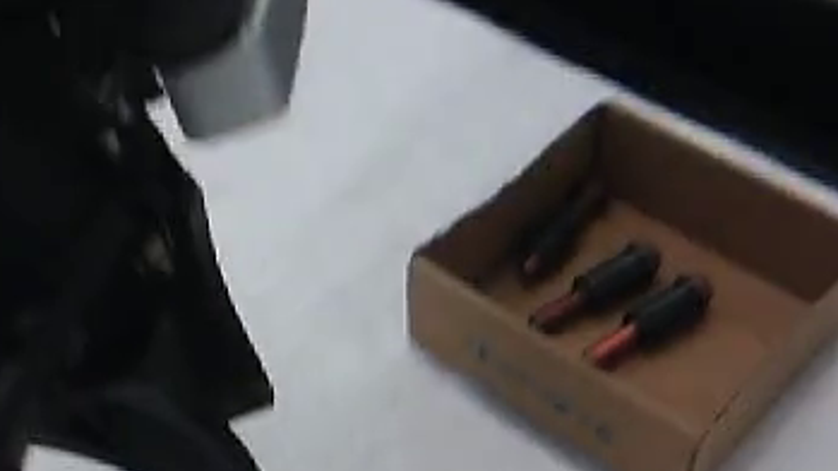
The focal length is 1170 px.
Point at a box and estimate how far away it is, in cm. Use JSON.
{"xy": [661, 419], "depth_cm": 43.4}
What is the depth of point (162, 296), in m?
0.300
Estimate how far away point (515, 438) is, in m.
0.486
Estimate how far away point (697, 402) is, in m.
0.493
